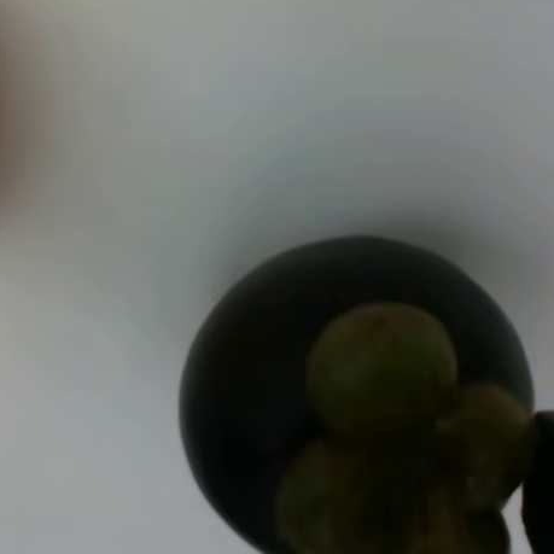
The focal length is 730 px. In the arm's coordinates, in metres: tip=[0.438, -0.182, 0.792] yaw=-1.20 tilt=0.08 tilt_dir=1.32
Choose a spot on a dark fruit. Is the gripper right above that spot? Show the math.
Dark fruit: pixel (362, 398)
Where the gripper would land: (246, 422)
Error right in the image ≈ 0.018 m
Error up in the image ≈ 0.011 m
Image right, in the arm's axes = (cos(yaw), sin(yaw)) = (cos(-1.20), sin(-1.20)) = (0.362, -0.932)
Image up, in the arm's axes = (-sin(yaw), cos(yaw)) = (0.932, 0.362)
Move = error right × image right + error up × image up = 0.018 × (0.362, -0.932) + 0.011 × (0.932, 0.362) = (0.017, -0.013) m
New position = tip + move = (0.438, -0.182) + (0.017, -0.013) = (0.455, -0.195) m
Distance to move = √(0.017² + (-0.013)²) = 0.021 m
Lined up (within 0.02 m)? 0.021 ≥ 0.02, so no
